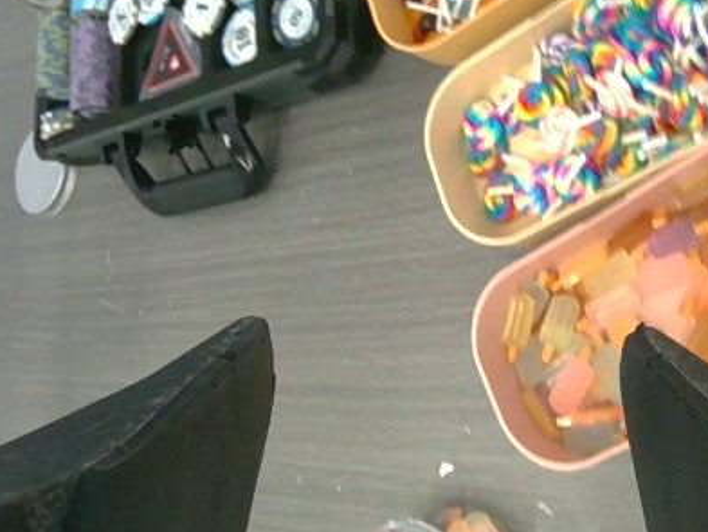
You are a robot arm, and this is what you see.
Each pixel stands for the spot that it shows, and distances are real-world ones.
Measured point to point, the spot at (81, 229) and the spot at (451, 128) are 0.41m apart.
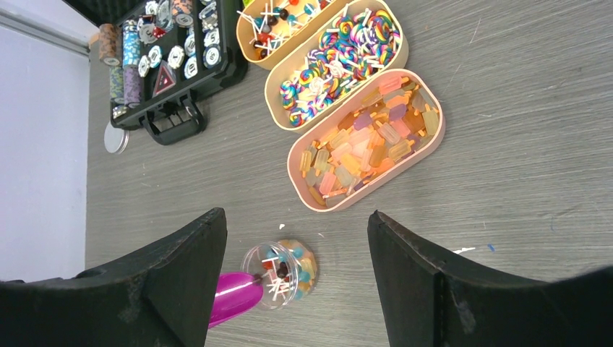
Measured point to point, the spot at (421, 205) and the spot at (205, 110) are 0.40m apart.
